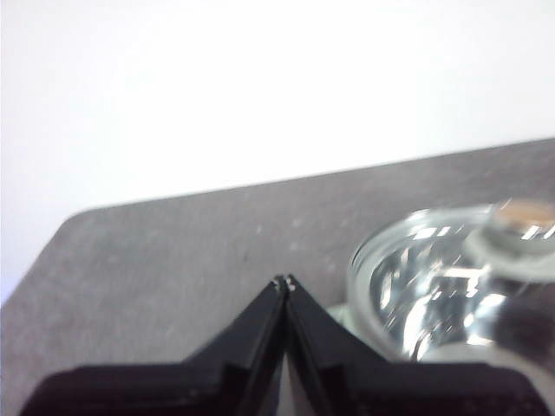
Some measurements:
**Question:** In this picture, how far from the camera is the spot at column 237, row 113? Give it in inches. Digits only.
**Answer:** 30.1

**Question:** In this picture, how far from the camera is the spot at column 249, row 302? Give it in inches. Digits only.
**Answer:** 19.8

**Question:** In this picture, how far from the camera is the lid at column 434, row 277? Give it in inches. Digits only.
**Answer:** 15.1

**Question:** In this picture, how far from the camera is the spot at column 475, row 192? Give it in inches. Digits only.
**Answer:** 26.8

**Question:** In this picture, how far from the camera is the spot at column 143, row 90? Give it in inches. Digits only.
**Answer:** 28.1

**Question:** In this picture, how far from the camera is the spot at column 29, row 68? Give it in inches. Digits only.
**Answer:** 26.1

